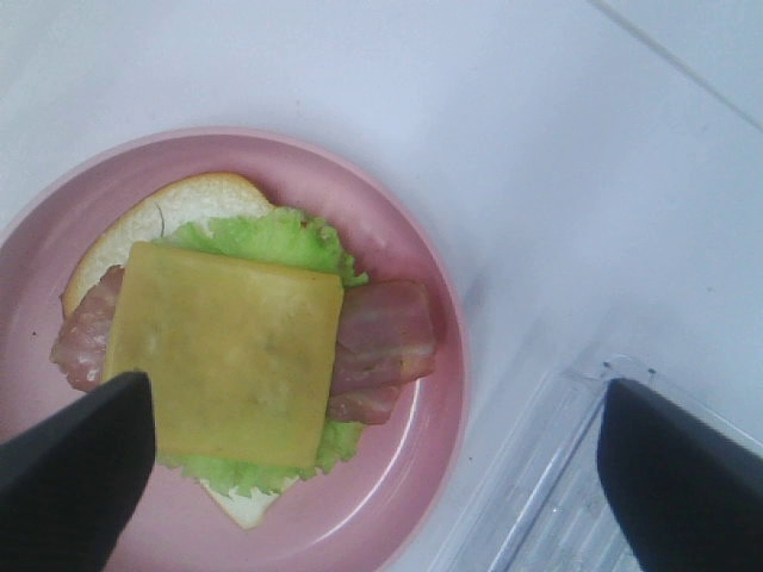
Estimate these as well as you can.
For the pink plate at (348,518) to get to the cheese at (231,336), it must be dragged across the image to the left.
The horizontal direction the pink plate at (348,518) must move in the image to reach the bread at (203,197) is left.
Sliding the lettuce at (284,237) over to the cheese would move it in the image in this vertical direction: down.
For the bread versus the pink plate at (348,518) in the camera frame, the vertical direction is up.
